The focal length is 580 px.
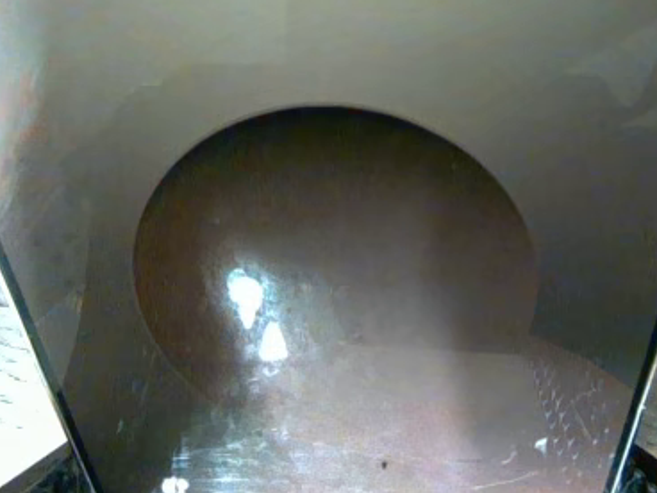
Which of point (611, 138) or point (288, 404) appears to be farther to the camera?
point (288, 404)

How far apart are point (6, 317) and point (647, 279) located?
0.084 meters

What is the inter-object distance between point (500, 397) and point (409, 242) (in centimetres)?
2.8

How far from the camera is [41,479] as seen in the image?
0.080 metres

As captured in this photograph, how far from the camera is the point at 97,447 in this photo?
0.285 ft

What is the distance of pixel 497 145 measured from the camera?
61 millimetres

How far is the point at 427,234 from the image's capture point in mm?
67

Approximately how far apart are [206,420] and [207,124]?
0.043 meters

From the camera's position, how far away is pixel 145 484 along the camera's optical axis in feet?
0.294

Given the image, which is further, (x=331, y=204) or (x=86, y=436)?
(x=86, y=436)

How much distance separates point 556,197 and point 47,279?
0.204 feet

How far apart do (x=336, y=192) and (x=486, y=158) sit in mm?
17

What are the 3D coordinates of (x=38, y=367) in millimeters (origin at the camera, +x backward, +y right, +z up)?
(-85, -41, -17)

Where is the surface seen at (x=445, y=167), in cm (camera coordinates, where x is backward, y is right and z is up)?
(-6.3, 1.3, 0.9)

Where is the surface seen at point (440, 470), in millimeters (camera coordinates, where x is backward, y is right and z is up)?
(-85, 17, -34)

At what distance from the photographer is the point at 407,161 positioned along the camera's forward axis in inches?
2.48

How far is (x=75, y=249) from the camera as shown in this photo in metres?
0.072

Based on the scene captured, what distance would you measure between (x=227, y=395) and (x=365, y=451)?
0.071 ft

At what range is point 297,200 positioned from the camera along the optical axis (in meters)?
0.066

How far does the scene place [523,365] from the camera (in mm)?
75
